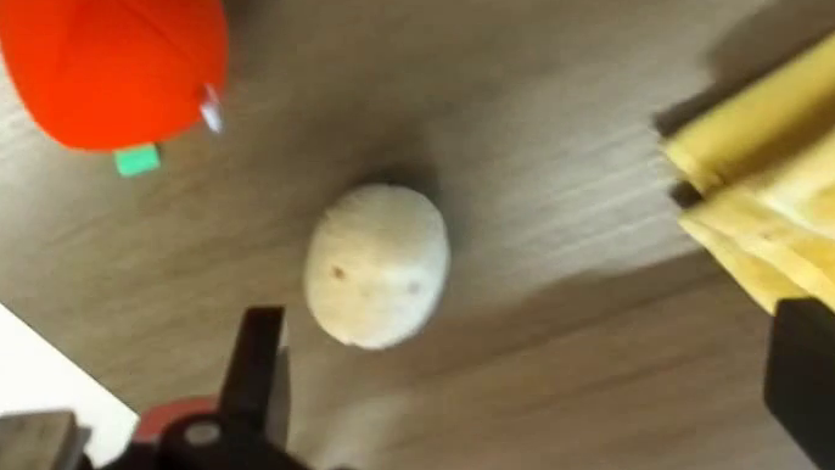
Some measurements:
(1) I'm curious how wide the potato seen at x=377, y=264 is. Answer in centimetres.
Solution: 4.2
